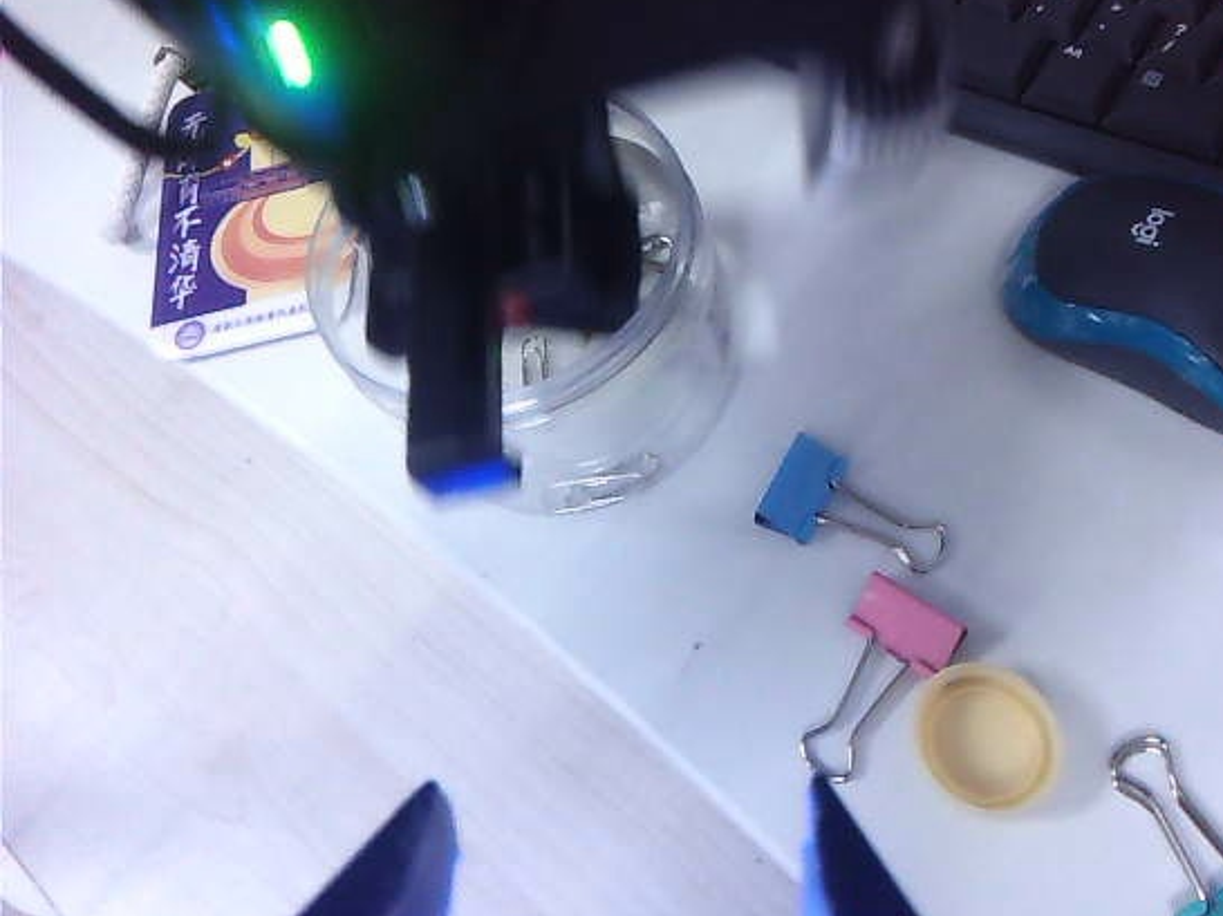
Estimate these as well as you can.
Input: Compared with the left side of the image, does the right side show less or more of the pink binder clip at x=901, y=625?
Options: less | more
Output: more
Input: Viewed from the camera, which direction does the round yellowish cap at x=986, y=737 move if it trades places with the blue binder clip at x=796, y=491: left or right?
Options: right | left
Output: left
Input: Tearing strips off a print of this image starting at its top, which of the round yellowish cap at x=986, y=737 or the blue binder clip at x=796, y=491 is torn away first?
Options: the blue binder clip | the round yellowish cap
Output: the blue binder clip
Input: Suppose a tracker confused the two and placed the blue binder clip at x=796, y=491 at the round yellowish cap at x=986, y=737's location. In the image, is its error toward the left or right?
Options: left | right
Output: right
